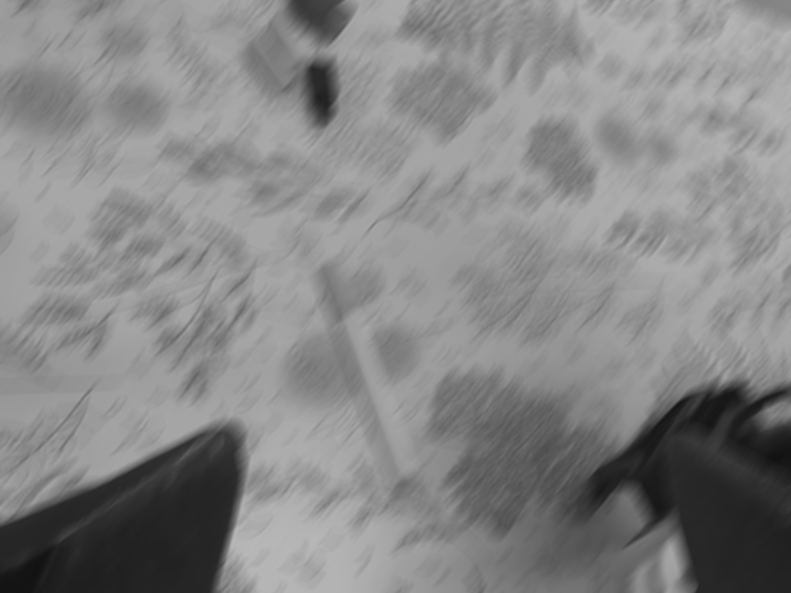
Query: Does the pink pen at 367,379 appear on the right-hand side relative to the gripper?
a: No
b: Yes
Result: a
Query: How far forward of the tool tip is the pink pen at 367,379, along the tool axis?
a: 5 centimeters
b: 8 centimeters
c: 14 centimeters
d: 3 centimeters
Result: c
